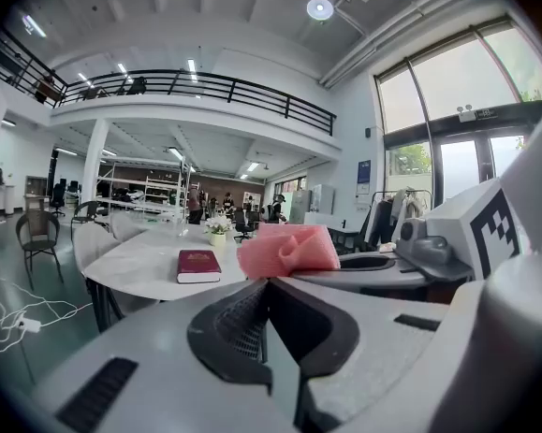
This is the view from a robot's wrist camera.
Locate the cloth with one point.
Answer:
(286,250)
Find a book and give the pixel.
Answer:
(197,265)
